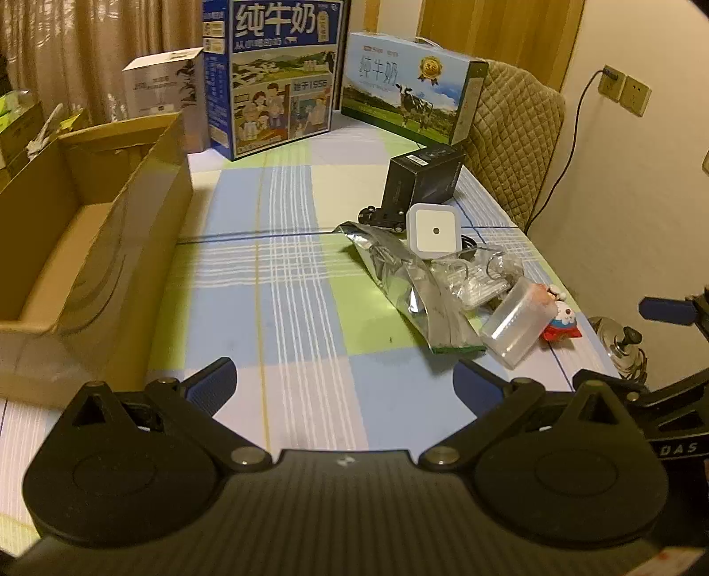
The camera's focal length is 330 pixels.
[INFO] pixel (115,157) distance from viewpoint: 0.35 meters
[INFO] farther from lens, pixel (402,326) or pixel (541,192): pixel (541,192)
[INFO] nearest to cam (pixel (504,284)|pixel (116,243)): pixel (116,243)
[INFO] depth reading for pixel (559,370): 0.29 meters
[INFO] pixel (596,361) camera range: 0.30 meters
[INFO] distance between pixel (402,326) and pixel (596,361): 0.25 meters
